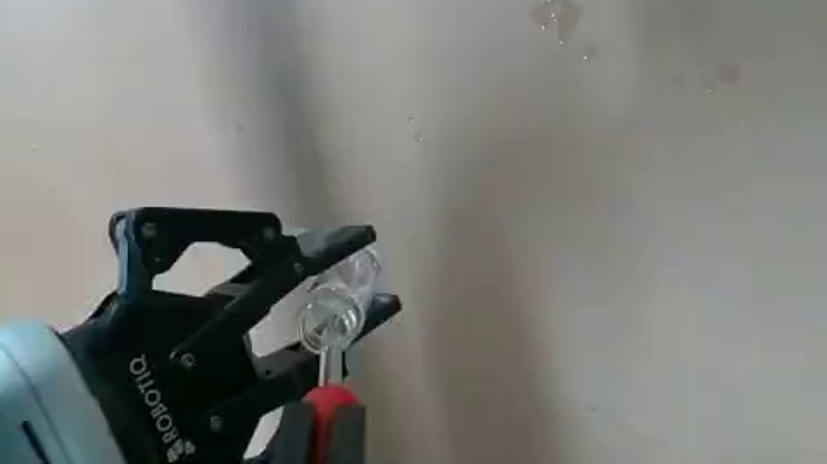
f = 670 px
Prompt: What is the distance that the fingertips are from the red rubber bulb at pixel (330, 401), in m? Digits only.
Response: 0.013

